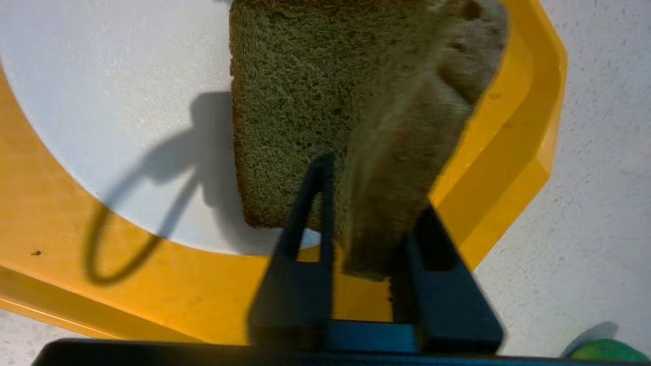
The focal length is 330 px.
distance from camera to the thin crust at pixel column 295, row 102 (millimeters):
138
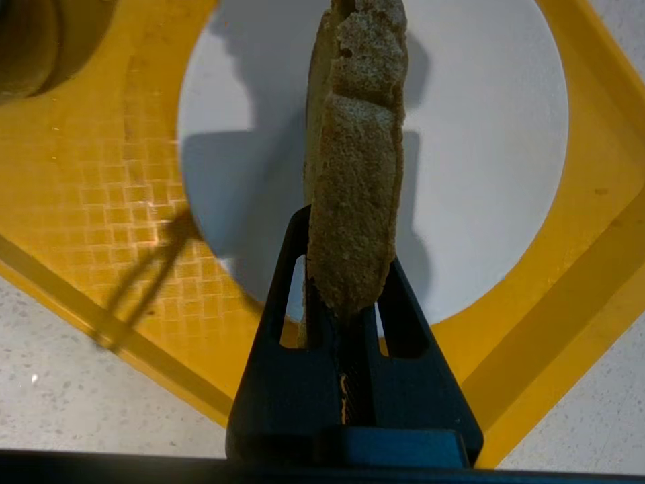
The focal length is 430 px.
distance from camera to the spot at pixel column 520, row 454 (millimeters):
314
